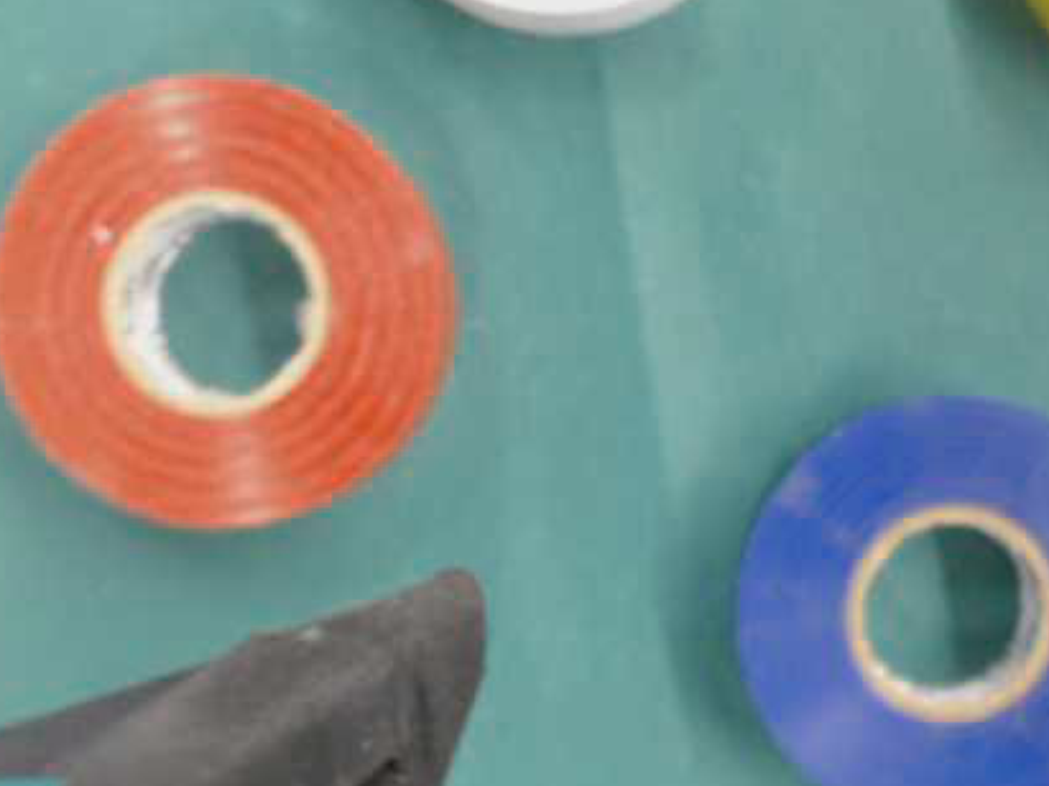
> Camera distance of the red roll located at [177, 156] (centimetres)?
26.7 centimetres
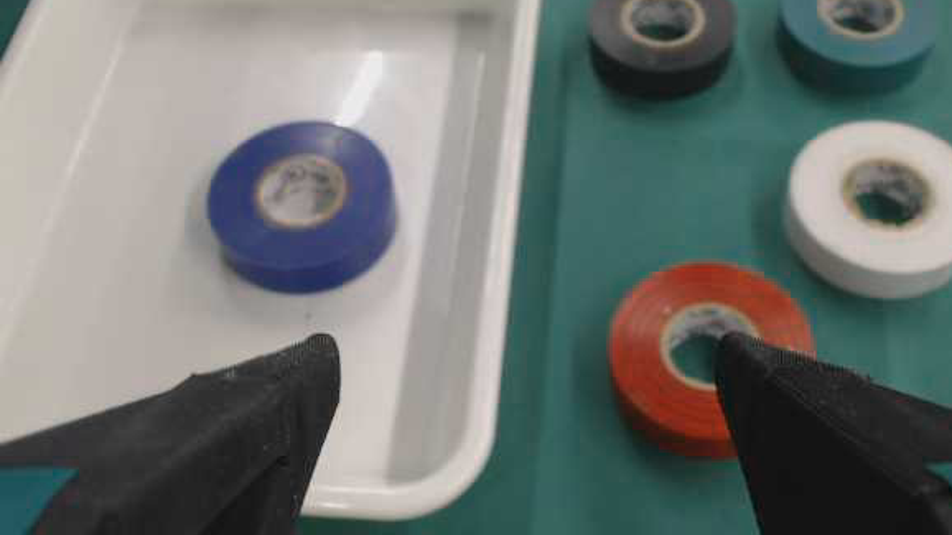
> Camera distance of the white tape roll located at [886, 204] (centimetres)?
43.5 centimetres
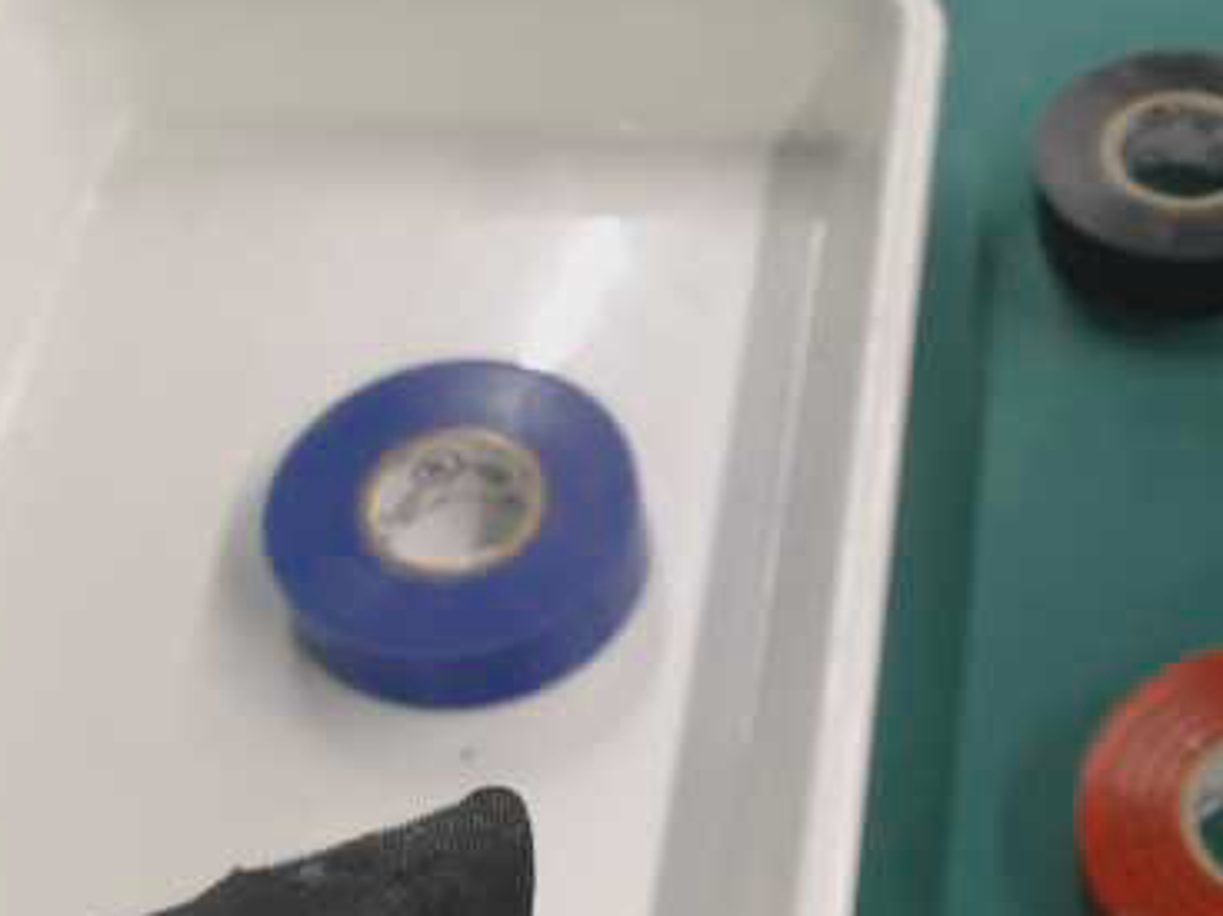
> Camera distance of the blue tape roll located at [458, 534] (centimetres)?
43.4 centimetres
